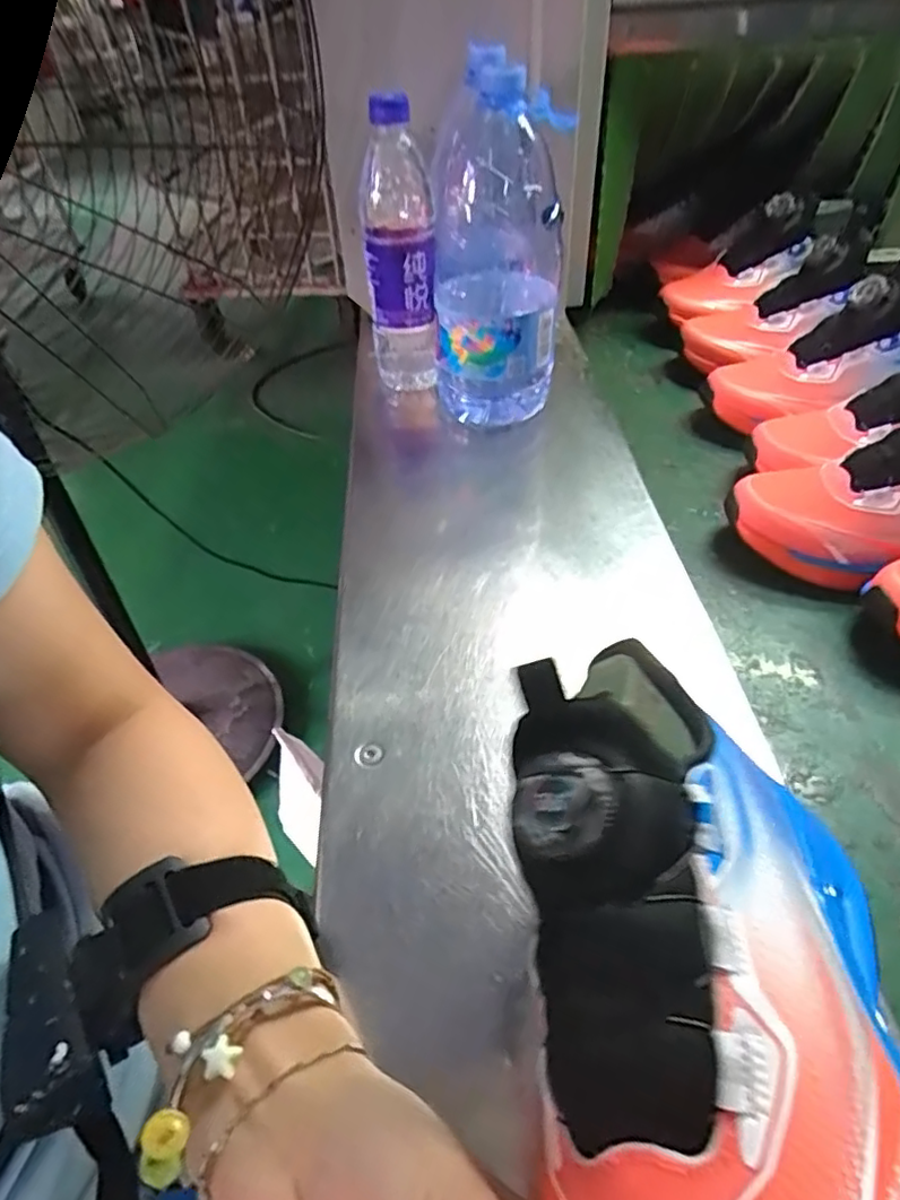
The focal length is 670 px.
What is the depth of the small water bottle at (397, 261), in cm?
57.9
